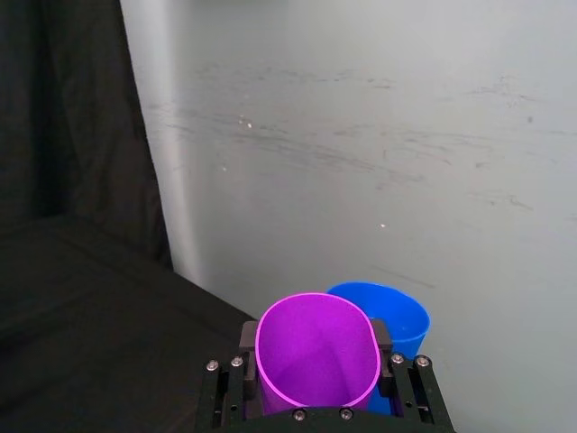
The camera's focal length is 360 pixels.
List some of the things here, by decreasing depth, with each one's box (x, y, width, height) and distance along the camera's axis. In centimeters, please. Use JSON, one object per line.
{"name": "black cloth", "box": [0, 0, 169, 264], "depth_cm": 76.4}
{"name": "black cloth", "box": [0, 217, 251, 216], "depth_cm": 43.1}

